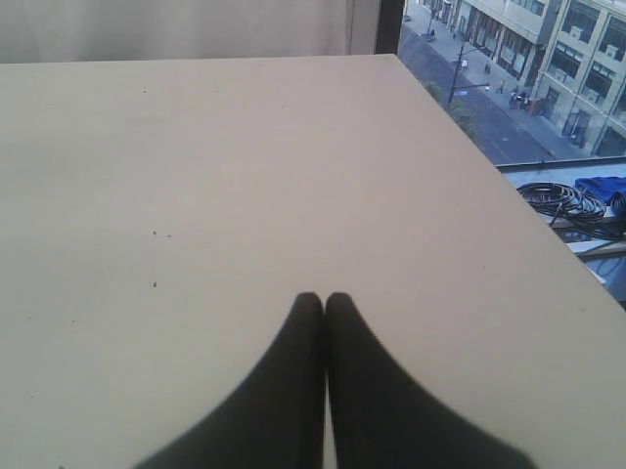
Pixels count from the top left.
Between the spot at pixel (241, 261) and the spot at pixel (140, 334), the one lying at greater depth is the spot at pixel (241, 261).
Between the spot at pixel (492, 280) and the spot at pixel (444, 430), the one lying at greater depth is the spot at pixel (492, 280).
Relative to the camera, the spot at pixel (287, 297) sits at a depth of 34 cm.
